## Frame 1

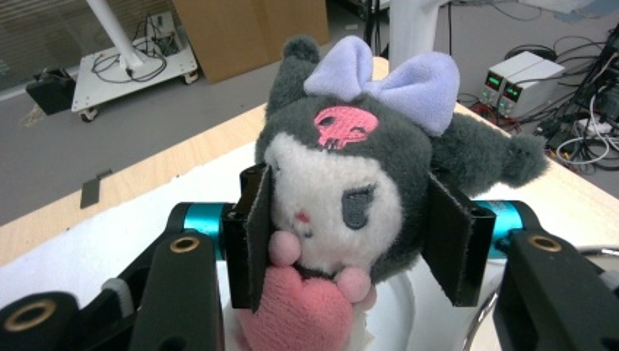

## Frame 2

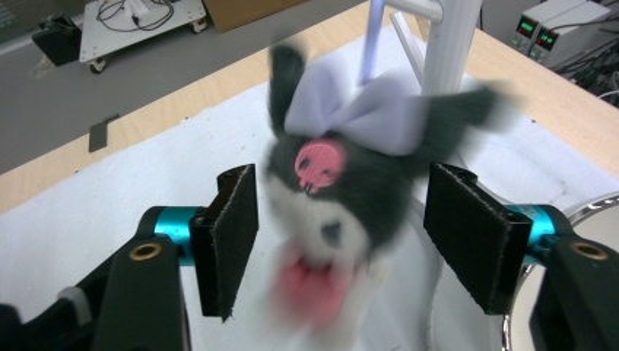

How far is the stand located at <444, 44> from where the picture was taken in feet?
0.5 ft.

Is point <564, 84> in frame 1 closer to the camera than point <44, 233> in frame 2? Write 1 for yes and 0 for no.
0

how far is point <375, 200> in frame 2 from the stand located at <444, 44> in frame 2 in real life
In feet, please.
0.3 ft.

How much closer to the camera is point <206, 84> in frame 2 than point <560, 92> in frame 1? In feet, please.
2.7 ft.

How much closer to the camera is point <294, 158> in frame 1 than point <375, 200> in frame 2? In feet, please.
0.2 ft.

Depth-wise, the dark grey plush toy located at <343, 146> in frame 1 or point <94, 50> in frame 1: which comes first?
The dark grey plush toy located at <343, 146> in frame 1.

